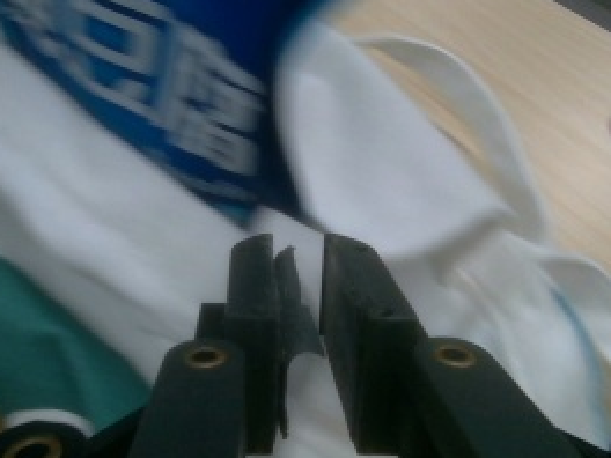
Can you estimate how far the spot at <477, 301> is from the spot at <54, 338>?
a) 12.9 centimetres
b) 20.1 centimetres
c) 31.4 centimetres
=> b
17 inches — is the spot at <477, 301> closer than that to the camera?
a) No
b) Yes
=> b
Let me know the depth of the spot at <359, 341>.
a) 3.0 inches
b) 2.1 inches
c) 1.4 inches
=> a
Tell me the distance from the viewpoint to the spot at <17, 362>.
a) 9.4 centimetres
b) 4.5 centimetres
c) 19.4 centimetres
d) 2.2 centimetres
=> c
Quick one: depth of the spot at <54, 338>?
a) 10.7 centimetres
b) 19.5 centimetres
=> b
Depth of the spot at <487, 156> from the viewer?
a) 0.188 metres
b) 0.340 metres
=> b
